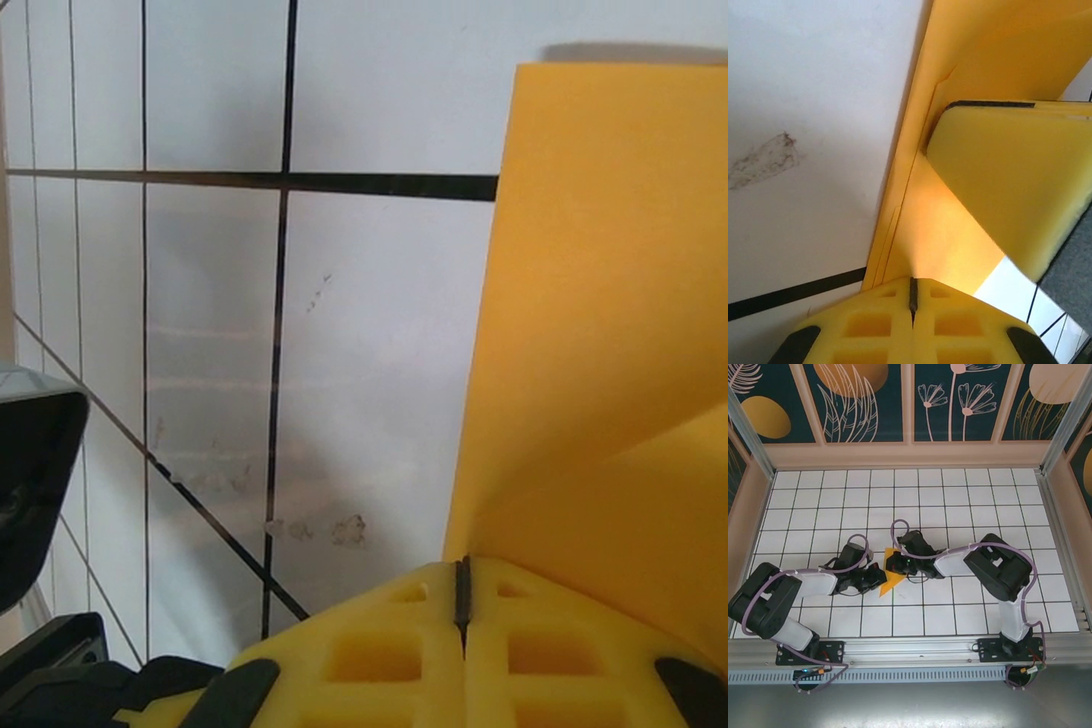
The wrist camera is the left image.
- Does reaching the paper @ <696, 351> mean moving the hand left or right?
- Right.
